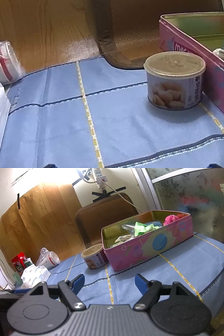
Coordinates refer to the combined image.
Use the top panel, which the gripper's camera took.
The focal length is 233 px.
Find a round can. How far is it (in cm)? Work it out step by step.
Location: (174, 80)
Opposite edges: (146, 78), (202, 83)
Size in pixels = √((202 − 146)² + (83 − 78)²) = 56 px
Actual size ≈ 7.2 cm
Distance = focal length × actual size ÷ size in pixels = 233 × 7.2 ÷ 56 = 30.0 cm
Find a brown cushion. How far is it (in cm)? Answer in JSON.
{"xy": [154, 4], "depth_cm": 50.3}
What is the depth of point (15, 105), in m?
0.34
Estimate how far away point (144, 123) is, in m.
0.28
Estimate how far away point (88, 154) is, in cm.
24.6
